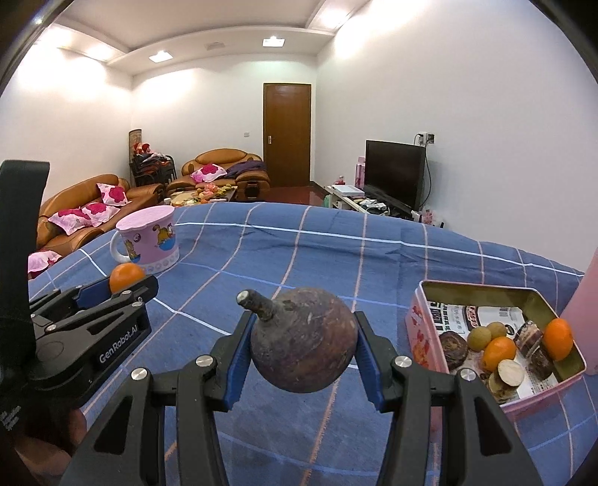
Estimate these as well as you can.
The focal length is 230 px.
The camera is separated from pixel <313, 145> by 4.1 metres.
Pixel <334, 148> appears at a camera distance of 3.1 metres.
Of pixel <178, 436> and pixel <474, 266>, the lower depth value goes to pixel <178, 436>.
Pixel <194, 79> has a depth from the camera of 2.9 metres.
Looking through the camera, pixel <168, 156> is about 3.4 metres away.
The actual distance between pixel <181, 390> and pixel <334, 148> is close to 3.5 metres.
